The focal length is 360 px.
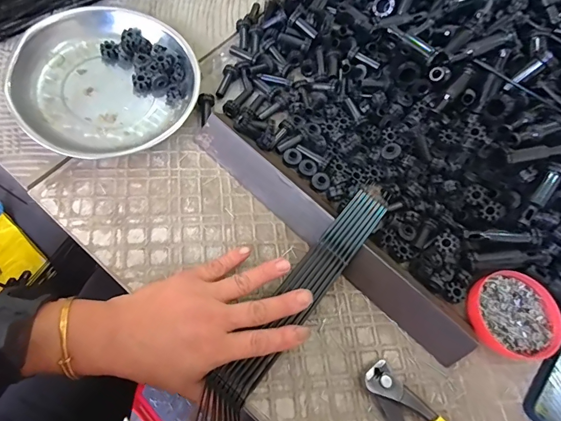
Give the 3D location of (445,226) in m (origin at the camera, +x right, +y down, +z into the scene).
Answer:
(0.159, 0.016, 0.392)

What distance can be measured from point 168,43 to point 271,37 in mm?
125

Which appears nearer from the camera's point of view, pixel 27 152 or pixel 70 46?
pixel 27 152

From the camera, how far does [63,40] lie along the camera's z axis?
365mm

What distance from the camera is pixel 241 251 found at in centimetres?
32.2

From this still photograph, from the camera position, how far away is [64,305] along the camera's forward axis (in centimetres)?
26.4

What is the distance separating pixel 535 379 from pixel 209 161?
361 mm

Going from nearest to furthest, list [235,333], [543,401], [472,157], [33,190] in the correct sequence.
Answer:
[235,333]
[33,190]
[543,401]
[472,157]

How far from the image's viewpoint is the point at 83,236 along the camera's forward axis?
309 millimetres

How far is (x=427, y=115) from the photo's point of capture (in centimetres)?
41.9

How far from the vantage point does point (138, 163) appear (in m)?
0.351

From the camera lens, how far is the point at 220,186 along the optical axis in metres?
0.363

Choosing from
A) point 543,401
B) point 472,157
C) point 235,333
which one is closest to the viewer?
point 235,333

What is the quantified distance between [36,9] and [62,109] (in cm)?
13.6

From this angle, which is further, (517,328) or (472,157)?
(472,157)

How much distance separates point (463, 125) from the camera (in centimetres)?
42.3

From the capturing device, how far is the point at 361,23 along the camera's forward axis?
456 mm

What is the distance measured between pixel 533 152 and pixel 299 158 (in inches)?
8.53

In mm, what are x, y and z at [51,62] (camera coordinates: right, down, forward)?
(-246, -159, 357)

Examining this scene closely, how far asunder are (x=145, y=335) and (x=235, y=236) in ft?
0.408

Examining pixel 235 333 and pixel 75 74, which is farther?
pixel 75 74

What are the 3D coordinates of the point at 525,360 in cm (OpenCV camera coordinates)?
(21.4, 13.5, 36.2)

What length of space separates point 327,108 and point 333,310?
0.218 m
